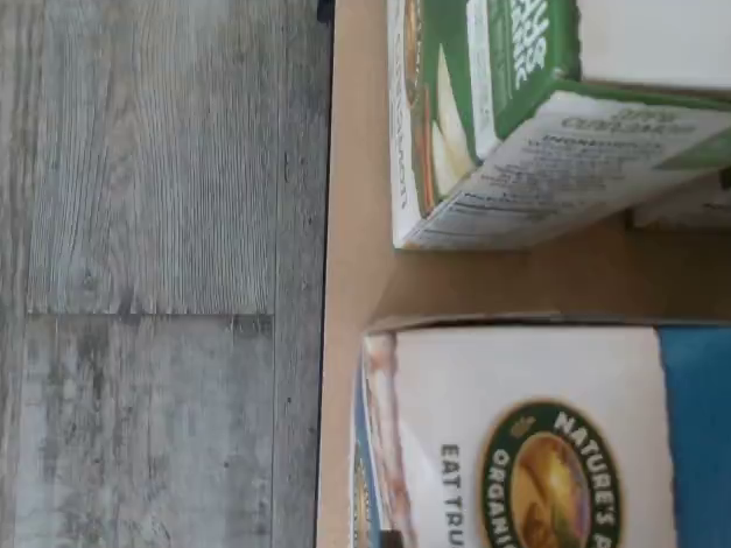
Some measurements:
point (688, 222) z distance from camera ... 300mm
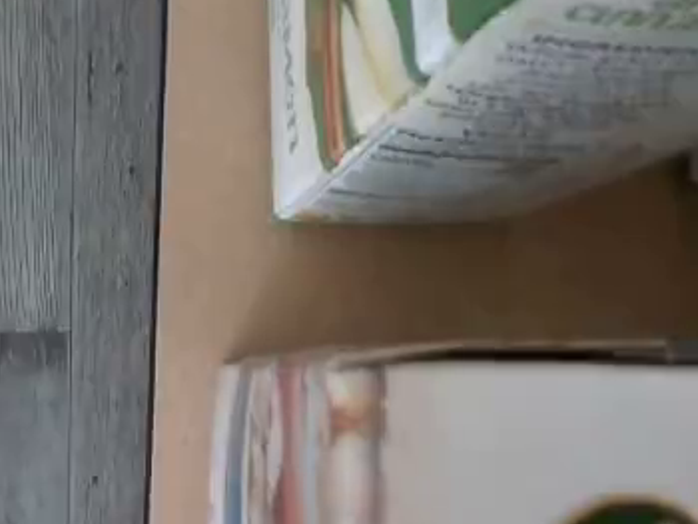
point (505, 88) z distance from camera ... 164mm
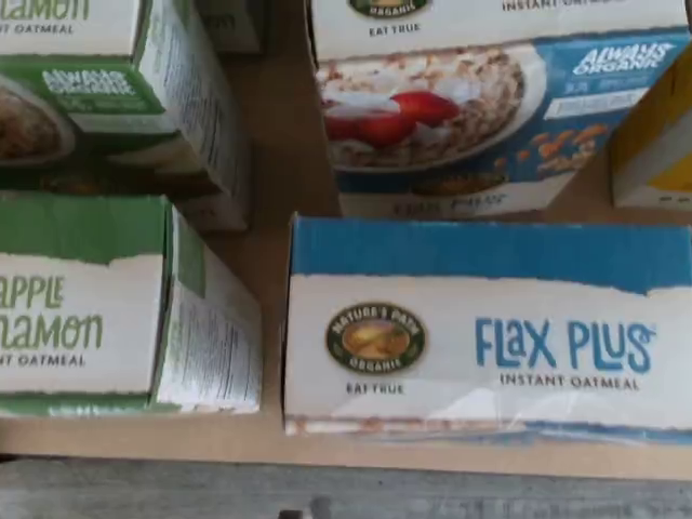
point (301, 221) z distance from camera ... 202mm
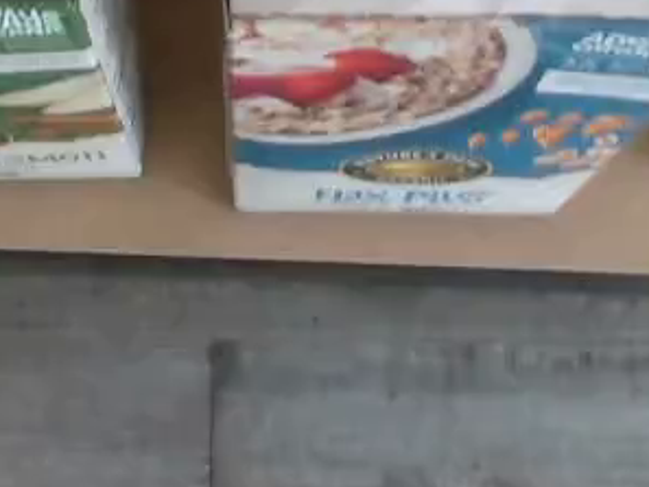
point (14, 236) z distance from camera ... 516mm
